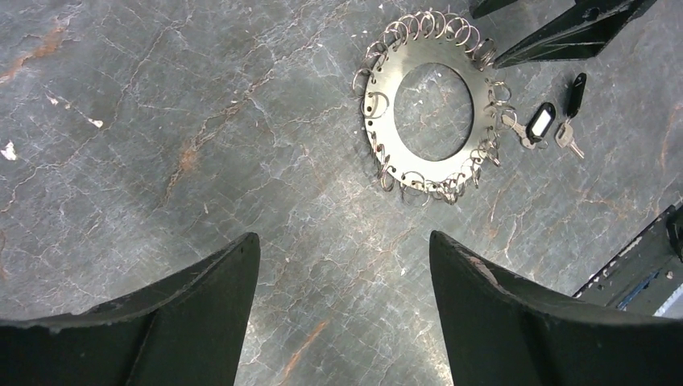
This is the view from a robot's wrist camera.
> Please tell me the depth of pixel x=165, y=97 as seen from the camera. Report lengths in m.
0.23
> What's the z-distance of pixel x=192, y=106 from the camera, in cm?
24
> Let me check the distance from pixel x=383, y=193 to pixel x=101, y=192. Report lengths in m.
0.20
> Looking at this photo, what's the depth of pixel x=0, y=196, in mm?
203
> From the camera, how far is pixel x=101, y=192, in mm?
221
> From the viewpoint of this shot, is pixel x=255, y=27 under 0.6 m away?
Yes
